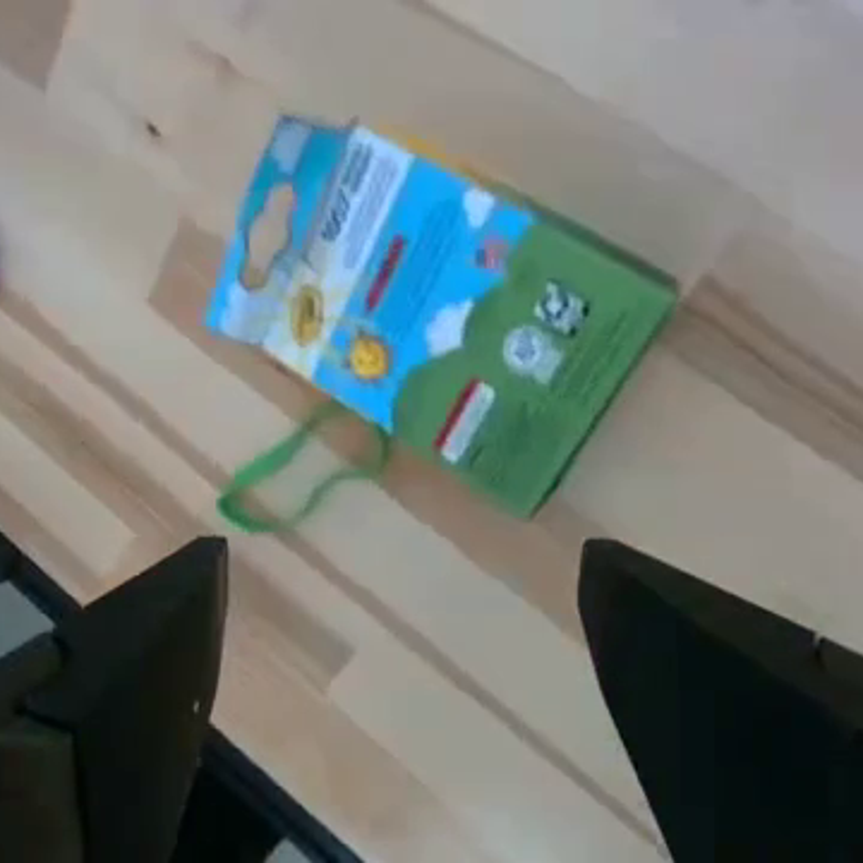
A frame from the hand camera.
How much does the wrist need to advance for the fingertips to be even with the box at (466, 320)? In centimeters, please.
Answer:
about 10.9 centimeters
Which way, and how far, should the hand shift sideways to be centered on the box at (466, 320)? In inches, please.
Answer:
1.0 inches to the right
